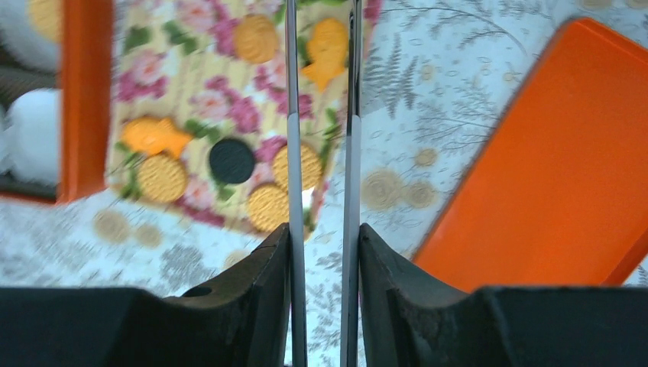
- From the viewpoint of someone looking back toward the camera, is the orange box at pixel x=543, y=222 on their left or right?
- Left.
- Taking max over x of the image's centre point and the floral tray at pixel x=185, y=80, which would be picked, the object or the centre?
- The centre.
